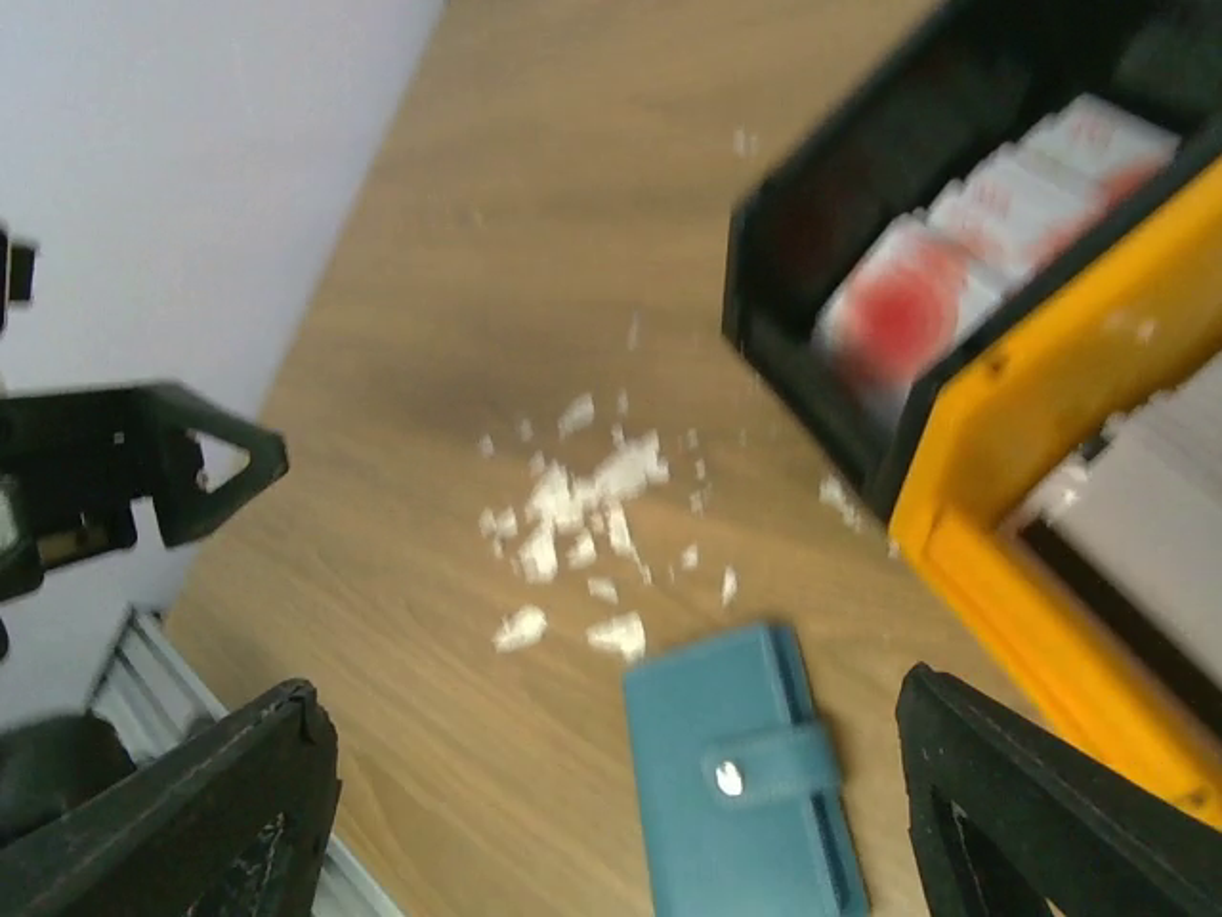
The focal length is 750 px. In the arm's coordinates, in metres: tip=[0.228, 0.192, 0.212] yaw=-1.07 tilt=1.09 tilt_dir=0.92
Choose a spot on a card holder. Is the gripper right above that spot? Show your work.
Card holder: pixel (745, 830)
Going straight down, the gripper lands at: (1001, 796)
Error right in the image ≈ -0.083 m
Error up in the image ≈ -0.008 m
Image right, in the arm's axes = (cos(yaw), sin(yaw)) = (cos(-1.07), sin(-1.07)) = (0.480, -0.877)
Image up, in the arm's axes = (-sin(yaw), cos(yaw)) = (0.877, 0.480)
Move = error right × image right + error up × image up = -0.083 × (0.480, -0.877) + (-0.008) × (0.877, 0.480) = (-0.047, 0.069) m
Target = tip + move = (0.228, 0.192) + (-0.047, 0.069) = (0.181, 0.261) m
Length of the move = √((-0.047)² + 0.069²) = 0.083 m
Lined up (within 0.02 m)? 0.083 ≥ 0.02, so no
